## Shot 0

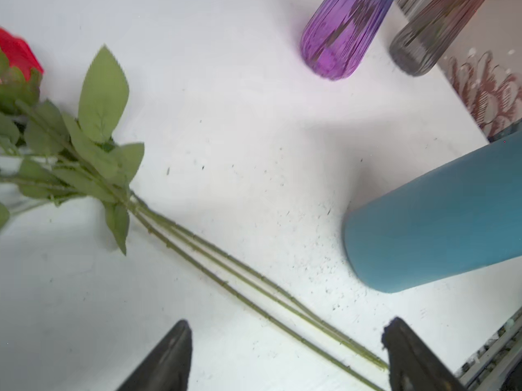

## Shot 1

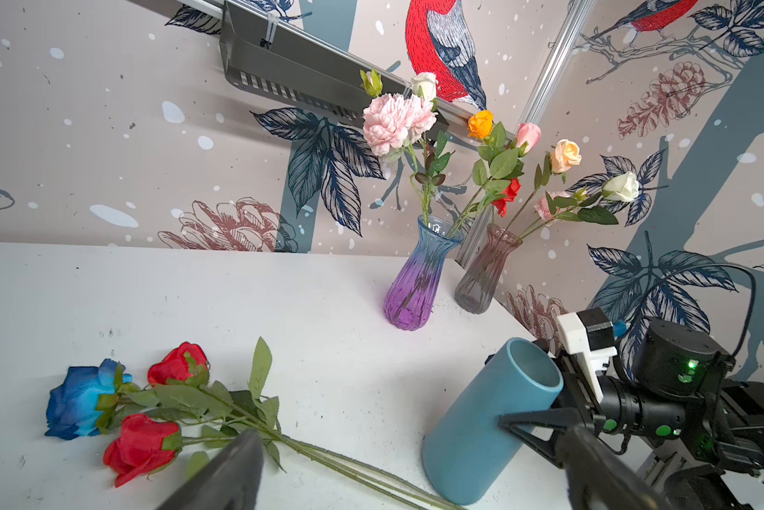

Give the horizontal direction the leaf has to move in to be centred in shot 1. Left
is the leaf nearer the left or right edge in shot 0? Left
